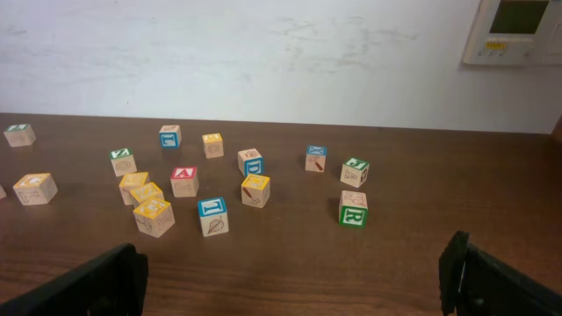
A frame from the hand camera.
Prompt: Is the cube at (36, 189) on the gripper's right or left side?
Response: left

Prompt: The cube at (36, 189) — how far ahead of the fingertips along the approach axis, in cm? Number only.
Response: 23.8

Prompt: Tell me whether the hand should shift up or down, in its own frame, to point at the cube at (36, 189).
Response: down

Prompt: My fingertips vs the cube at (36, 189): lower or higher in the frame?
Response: lower

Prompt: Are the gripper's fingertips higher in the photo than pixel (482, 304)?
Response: yes

